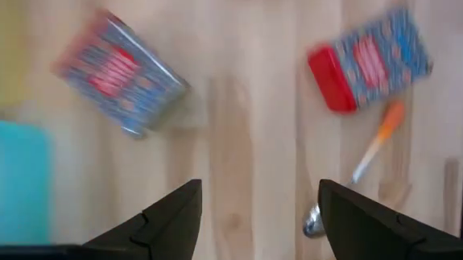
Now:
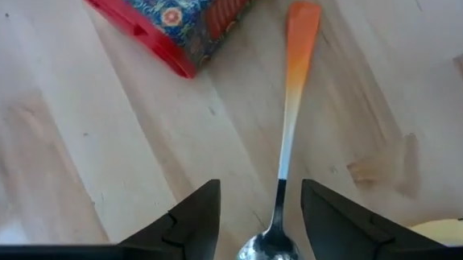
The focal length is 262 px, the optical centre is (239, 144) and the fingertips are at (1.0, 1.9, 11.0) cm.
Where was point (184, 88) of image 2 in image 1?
[326, 116]
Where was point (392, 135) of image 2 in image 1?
[404, 180]
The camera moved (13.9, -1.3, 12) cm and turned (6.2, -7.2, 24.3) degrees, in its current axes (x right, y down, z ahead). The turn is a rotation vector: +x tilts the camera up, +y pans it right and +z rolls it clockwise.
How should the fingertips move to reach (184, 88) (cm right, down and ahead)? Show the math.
Match in image 1: (326, 116)
Lens distortion: small
Corrected for the turn = (326, 116) rotated by (-6.2, 7.2, -24.3) degrees = (348, 102)
Disparity in x = 348 - 184 = 164 px
Pixels from centre = 348 - 239 = 109 px
Depth = (focal length × move right - pixels from centre × move ahead) / disparity = (262 × 13.9 - 109 × 12) / 164 = (3641.8 - 1308) / 164 = 2333.8 / 164 = 14.2 cm
Right of the camera = (x - centre x) × depth / focal length = (184 - 239) × 14.2 / 262 = -3.0 cm
Down from the camera = (y - centre y) × depth / focal length = (88 - 144) × 14.2 / 262 = -3.0 cm
From the fingertips = (right, down, depth) - fingertips = (-3.0, -3.0, 14.2) - (1.0, 1.9, 11.0) = (-4.0, -4.9, 3.2) cm
Between the fingers? no
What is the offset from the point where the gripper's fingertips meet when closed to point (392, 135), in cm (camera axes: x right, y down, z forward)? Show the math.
Match in image 1: (404, 180)
Lens distortion: small
Corrected for the turn = (404, 180) rotated by (-6.2, 7.2, -24.3) degrees = (461, 127)
Disparity in x = 461 - 392 = 69 px
Pixels from centre = 461 - 239 = 222 px
Depth = (focal length × move right - pixels from centre × move ahead) / disparity = (262 × 13.9 - 222 × 12) / 69 = (3641.8 - 2664) / 69 = 977.8 / 69 = 14.2 cm
Right of the camera = (x - centre x) × depth / focal length = (392 - 239) × 14.2 / 262 = 8.3 cm
Down from the camera = (y - centre y) × depth / focal length = (135 - 144) × 14.2 / 262 = -0.5 cm
From the fingertips = (right, down, depth) - fingertips = (8.3, -0.5, 14.2) - (1.0, 1.9, 11.0) = (7.3, -2.4, 3.2) cm
Between the fingers? no
